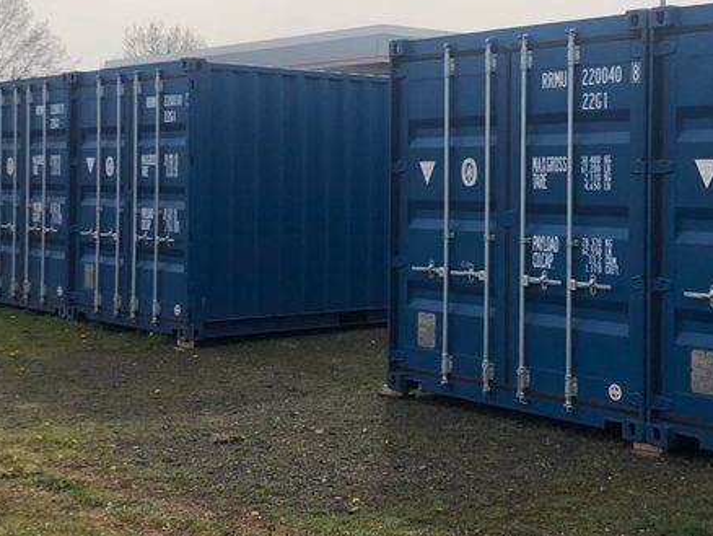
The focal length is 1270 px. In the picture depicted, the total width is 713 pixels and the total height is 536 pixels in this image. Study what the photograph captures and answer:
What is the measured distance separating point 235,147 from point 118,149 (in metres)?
1.64

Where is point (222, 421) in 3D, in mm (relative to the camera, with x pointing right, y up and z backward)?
(-991, -1129, -9582)

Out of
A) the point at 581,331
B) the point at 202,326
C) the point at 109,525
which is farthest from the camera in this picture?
the point at 202,326

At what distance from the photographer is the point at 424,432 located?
9.04m

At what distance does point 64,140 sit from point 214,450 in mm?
7720

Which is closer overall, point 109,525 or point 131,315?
point 109,525

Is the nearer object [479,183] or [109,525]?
[109,525]

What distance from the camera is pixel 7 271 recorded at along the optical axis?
55.2ft

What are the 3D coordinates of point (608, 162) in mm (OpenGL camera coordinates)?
(1698, 714, -8512)

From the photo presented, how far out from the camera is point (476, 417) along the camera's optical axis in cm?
954

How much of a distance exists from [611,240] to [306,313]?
616 cm

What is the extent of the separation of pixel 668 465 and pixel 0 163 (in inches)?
446

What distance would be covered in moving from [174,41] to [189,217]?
5620cm

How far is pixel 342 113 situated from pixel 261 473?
23.2 ft

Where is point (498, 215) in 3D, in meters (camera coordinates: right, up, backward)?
(1.05, 0.38, -9.31)

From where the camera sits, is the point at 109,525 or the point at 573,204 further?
the point at 573,204

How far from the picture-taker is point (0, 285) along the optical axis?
1698 centimetres

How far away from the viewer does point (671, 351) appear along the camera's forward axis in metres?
8.13

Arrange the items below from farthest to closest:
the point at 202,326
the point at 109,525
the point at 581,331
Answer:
the point at 202,326, the point at 581,331, the point at 109,525

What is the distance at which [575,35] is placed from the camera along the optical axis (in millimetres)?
8626

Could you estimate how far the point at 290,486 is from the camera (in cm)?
762

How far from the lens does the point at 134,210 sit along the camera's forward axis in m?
14.2

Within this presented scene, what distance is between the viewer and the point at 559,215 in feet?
29.2
